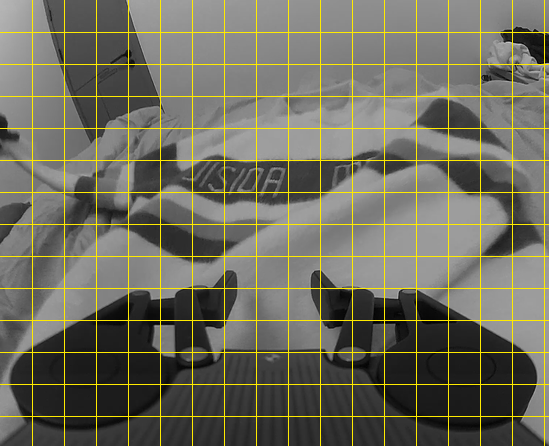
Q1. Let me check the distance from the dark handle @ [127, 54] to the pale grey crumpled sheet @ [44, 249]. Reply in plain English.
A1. The dark handle @ [127, 54] and the pale grey crumpled sheet @ [44, 249] sit about 136.4 cm from each other.

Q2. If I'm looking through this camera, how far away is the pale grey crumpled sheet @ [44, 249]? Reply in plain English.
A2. The distance between the lens and the pale grey crumpled sheet @ [44, 249] is 33.2 cm.

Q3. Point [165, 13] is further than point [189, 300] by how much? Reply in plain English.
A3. From the viewpoint, point [165, 13] is farther than point [189, 300] by approximately 84.1 cm.

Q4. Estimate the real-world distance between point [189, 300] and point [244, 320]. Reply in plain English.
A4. The 3D distance between point [189, 300] and point [244, 320] comes to 6.4 cm.

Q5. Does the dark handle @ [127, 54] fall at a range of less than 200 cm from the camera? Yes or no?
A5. yes

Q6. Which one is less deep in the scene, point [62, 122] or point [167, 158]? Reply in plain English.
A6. Of point [62, 122] and point [167, 158], the camera is closer to point [167, 158].

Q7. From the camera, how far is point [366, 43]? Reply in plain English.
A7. From where the picture was taken, point [366, 43] is about 80.7 cm away.

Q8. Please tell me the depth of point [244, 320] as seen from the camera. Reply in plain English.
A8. The camera is separated from point [244, 320] by 14.2 cm.

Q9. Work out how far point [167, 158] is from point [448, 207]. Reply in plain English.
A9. distance from point [167, 158] to point [448, 207] is roughly 43.0 cm

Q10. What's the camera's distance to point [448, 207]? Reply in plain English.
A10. The depth of point [448, 207] is 17.2 cm.

